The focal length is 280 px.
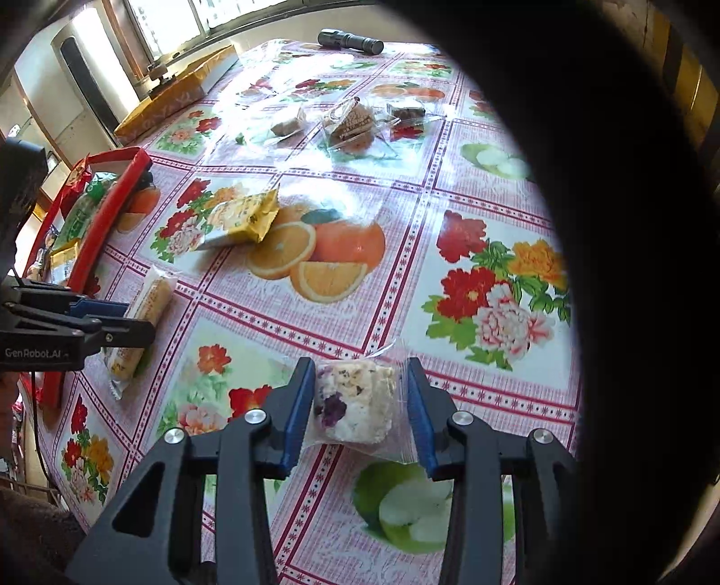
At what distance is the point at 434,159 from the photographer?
191 millimetres

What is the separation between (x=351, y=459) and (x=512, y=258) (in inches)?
5.49

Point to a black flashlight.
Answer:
(351, 41)

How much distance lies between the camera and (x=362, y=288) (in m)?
0.150

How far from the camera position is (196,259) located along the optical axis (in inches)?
7.04

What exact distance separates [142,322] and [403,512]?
0.180 m

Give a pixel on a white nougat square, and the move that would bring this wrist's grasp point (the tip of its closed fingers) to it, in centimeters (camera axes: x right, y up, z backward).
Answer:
(355,401), offset (-0.2, -0.3, 2.7)

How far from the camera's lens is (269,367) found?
0.137 meters

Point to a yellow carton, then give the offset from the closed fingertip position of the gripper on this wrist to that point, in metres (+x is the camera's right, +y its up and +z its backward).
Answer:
(180, 94), offset (-0.254, 0.326, -0.124)

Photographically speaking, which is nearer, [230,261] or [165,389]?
[165,389]

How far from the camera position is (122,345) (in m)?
0.119

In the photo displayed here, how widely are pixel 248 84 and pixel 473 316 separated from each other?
42.4 cm

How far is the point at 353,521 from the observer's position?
97 millimetres

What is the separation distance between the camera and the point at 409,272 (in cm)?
15.0

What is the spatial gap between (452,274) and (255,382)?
0.396ft

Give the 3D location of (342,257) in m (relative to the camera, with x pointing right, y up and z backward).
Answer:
(-0.009, 0.024, -0.161)

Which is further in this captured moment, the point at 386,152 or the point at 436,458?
the point at 386,152

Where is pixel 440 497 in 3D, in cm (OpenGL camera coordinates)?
(3.8, -9.0, -9.7)

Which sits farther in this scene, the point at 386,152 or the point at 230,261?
the point at 386,152

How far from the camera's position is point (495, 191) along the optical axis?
6.69 inches
